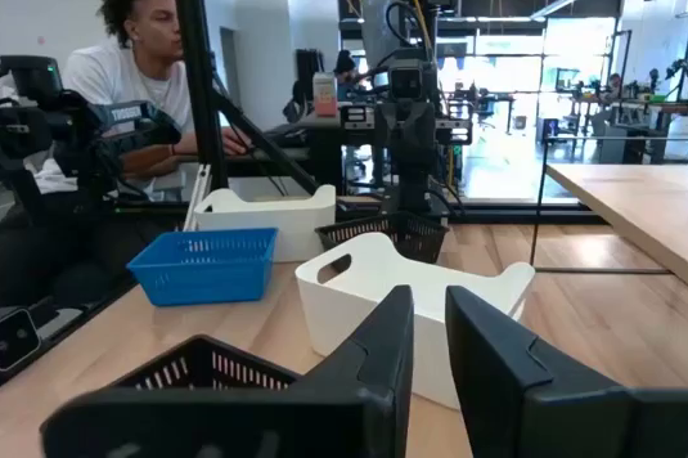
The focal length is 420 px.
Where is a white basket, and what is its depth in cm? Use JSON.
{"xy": [301, 215], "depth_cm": 57.6}
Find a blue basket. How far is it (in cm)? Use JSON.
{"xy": [201, 266], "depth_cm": 46.3}
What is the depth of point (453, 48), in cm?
349.6
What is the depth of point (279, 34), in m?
3.81
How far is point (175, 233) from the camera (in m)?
0.55
